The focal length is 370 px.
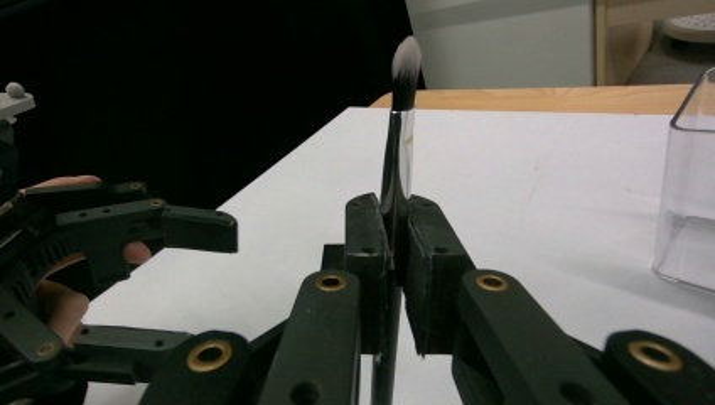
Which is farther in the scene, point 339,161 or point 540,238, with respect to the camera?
point 339,161

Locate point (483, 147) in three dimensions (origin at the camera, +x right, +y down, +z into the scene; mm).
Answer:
(133, -57, 386)

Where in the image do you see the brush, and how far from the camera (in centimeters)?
(403, 108), 8.6 centimeters

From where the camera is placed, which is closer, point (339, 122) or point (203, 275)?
point (203, 275)

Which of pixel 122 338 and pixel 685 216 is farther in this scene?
pixel 685 216

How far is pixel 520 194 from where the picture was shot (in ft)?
1.018

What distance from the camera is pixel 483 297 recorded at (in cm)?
6.5

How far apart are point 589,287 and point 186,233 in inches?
9.48

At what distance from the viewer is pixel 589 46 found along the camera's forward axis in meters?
1.248

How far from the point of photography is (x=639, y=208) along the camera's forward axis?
25.6 centimetres

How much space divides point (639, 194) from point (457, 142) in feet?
0.607

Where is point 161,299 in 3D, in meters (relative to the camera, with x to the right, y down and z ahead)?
(-0.204, 0.101, 0.380)

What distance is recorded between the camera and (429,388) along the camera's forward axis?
0.212 meters

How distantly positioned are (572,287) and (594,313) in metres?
0.020

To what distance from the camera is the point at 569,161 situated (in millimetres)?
321

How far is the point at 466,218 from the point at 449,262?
248 mm

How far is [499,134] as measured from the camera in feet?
1.290

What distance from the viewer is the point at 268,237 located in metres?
0.400
